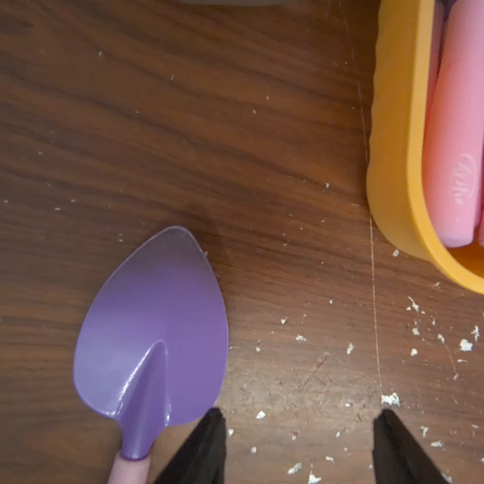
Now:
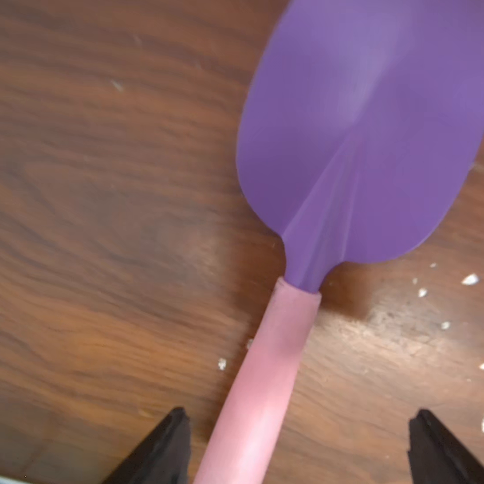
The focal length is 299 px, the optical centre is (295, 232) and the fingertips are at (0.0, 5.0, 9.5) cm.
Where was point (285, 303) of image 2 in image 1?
[119, 473]
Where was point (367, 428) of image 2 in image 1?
out of view
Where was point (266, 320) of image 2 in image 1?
out of view
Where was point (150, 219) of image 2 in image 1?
[13, 430]
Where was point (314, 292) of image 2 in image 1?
[143, 457]
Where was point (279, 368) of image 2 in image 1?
out of view
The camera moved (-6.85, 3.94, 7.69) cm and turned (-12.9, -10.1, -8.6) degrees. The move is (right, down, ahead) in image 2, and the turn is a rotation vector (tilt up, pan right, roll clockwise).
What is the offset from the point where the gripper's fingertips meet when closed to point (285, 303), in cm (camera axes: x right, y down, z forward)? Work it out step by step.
Same point in image 1: (119, 473)
Lens distortion: small
Without the rotation = (119, 473) rotated by (12.9, 10.1, 8.6) degrees = (178, 345)
Parallax in x = 178 − 285 = -107 px
Pixels from centre = 178 − 295 = -117 px
Depth = (focal length × move right − pixels from centre × move ahead) ÷ parallax = (299 × (-6.85) − (-117) × 7.69) ÷ (-107) = (-2048.15 − (-899.73)) ÷ (-107) = -1148.42 ÷ (-107) = 10.7 cm
Right of the camera = (x − centre x) × depth ÷ focal length = (285 − 295) × 10.7 ÷ 299 = -0.4 cm
Down from the camera = (y − centre y) × depth ÷ focal length = (303 − 232) × 10.7 ÷ 299 = 2.5 cm
Offset = (right, down, depth) − fingertips = (-0.4, 2.5, 10.7) − (0.0, 5.0, 9.5) = (-0.4, -2.5, 1.2) cm
Between the fingers? no
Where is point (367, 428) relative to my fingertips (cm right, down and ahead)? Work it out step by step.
Same point in image 1: out of view, so can't triangulate
Depth by eye ≈ 13.9 cm
Right of the camera ≈ 3.4 cm
Down from the camera ≈ 8.5 cm
Offset = (right, down, depth) − fingertips = (3.4, 8.5, 13.9) − (0.0, 5.0, 9.5) = (3.4, 3.5, 4.4) cm
Between the fingers? no
